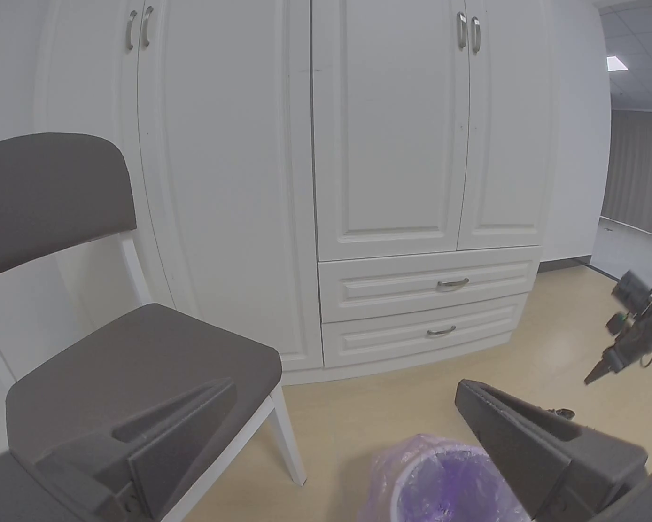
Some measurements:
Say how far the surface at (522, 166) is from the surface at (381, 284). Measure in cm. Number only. 56.5
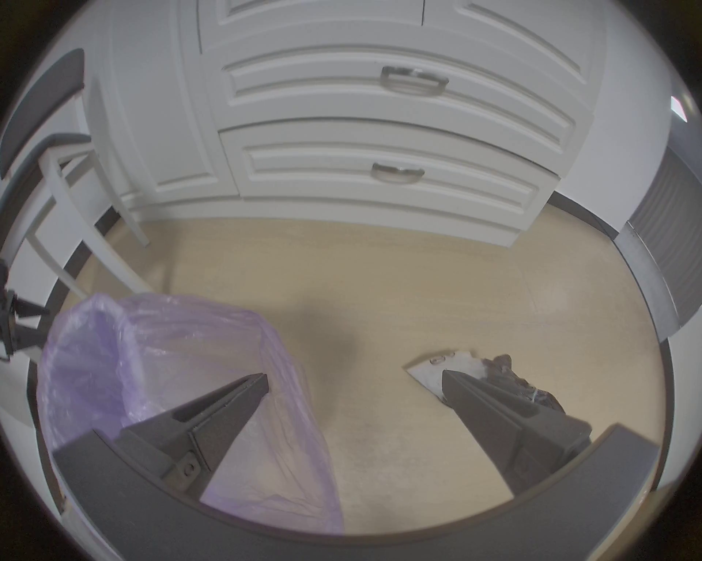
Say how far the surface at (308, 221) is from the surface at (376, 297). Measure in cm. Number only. 29.3
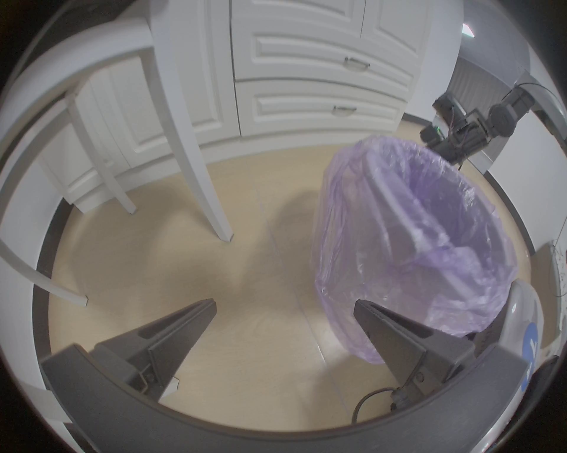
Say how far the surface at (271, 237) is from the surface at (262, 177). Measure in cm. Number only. 22.2
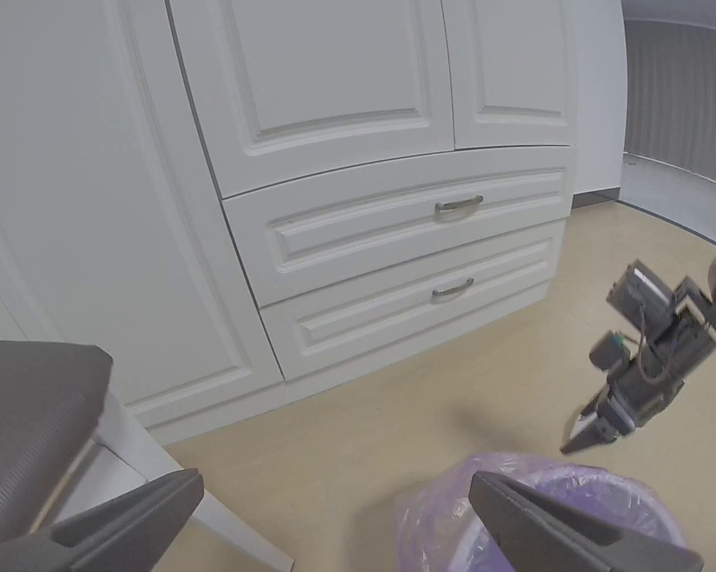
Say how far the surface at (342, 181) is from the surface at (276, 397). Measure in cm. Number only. 44.5
